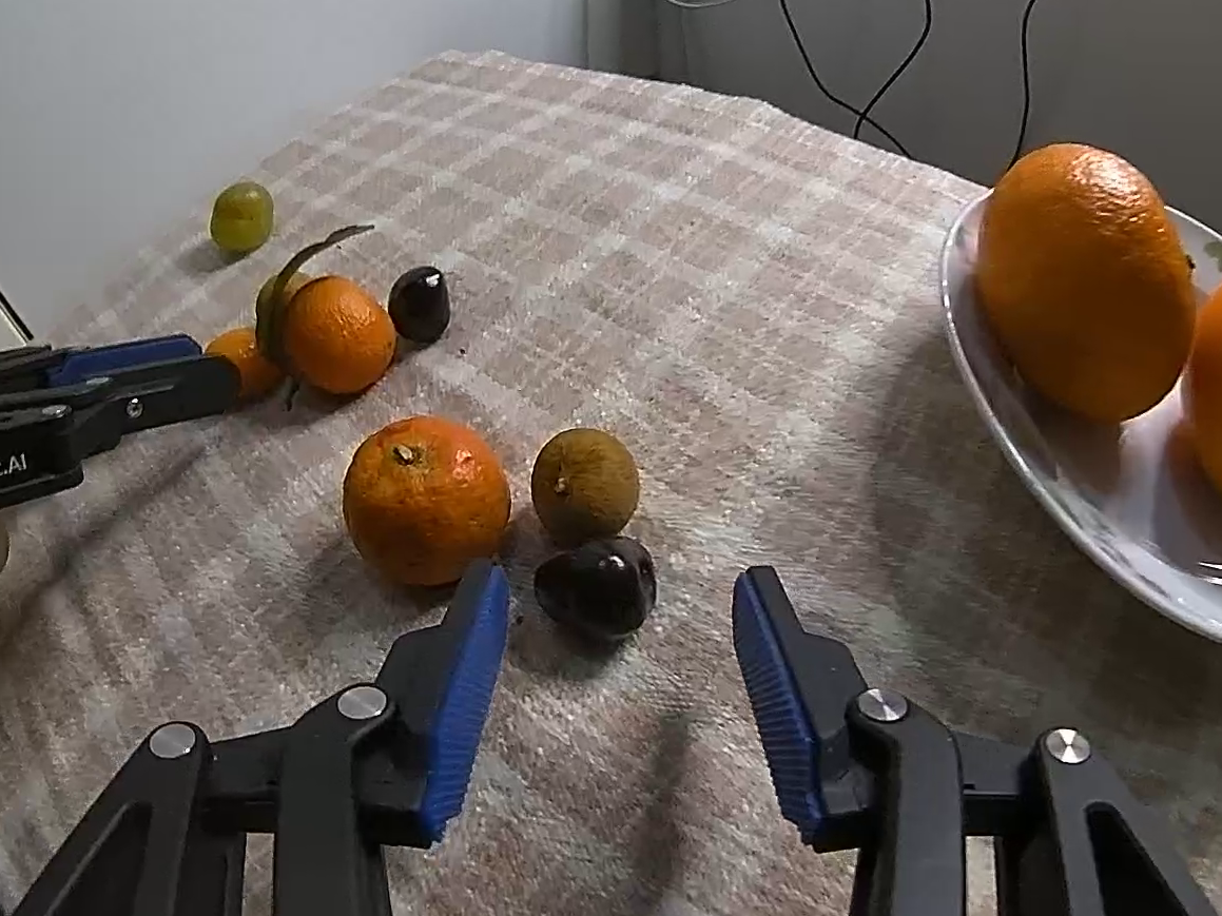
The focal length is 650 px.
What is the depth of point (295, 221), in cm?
27.4
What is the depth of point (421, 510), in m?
0.13
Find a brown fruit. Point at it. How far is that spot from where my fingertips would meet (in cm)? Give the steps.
Where the fingertips would meet: at (619, 595), depth ≈ 12.9 cm
Brown fruit: at (583, 485), depth ≈ 14.2 cm
Forward = object depth - fingertip depth = 14.2 - 12.9 = 1.3 cm
Right of the fingertips ≈ -0.8 cm
Down from the fingertips ≈ -2.1 cm
Straight-line distance = √(forward² + right² + down²) = √(1.3² + (-0.8)² + (-2.1)²) = 2.6 cm
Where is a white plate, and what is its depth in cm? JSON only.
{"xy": [1127, 489], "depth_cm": 13.9}
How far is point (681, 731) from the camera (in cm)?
12.4
